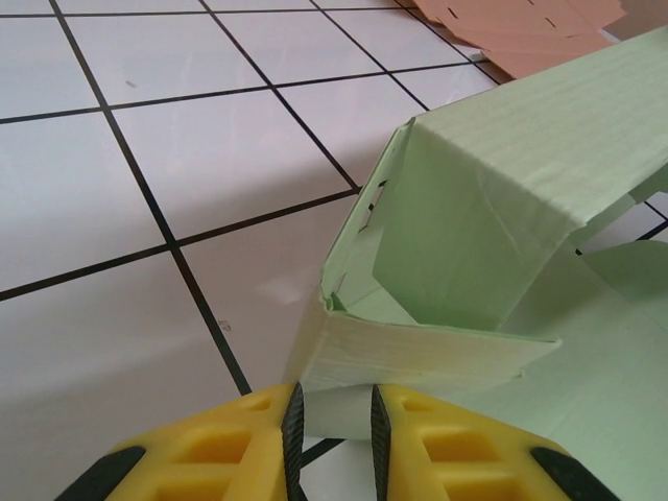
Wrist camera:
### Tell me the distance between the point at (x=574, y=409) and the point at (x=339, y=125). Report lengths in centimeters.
19.5 cm or so.

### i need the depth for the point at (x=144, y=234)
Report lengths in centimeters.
Maybe 17.6 cm.

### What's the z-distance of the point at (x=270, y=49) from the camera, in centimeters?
29.5 cm.

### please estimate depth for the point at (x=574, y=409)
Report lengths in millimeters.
Depth: 171 mm.

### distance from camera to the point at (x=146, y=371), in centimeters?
The camera is 14.2 cm from the point at (x=146, y=371).

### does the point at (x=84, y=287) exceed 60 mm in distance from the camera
Yes.

